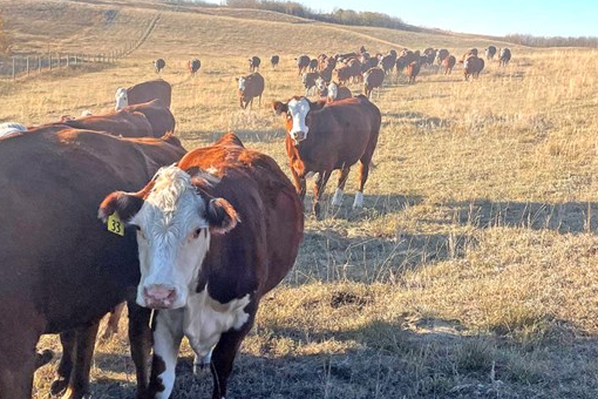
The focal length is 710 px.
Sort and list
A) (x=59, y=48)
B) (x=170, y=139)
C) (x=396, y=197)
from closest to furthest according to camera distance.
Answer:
(x=170, y=139), (x=396, y=197), (x=59, y=48)

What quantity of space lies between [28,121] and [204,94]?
8968 mm

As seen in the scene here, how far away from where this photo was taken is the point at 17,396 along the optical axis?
3.58m

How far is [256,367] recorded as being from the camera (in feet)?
17.7

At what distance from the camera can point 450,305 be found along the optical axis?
6662 mm

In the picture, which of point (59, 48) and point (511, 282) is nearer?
point (511, 282)

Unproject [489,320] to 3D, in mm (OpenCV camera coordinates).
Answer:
(1653, 1057, 6183)

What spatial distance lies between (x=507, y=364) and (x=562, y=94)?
1755 cm

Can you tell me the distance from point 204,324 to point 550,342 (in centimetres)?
306

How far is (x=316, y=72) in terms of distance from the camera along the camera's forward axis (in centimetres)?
3443

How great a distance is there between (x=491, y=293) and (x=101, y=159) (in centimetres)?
391

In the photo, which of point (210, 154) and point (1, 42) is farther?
point (1, 42)

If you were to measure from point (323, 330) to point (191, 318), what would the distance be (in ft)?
6.79

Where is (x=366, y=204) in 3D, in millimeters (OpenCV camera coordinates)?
(1082, 91, 11504)

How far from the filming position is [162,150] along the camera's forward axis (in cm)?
600

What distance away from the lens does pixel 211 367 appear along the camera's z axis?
4.62 metres

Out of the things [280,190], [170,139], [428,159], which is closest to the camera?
[280,190]

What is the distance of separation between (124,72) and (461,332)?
1540 inches

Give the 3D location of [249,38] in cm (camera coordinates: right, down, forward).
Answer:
(-472, -1509, 6763)

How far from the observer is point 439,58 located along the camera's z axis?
135 feet

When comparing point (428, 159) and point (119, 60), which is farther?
point (119, 60)

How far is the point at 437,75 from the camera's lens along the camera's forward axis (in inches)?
1412

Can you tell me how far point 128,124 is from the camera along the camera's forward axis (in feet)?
30.6
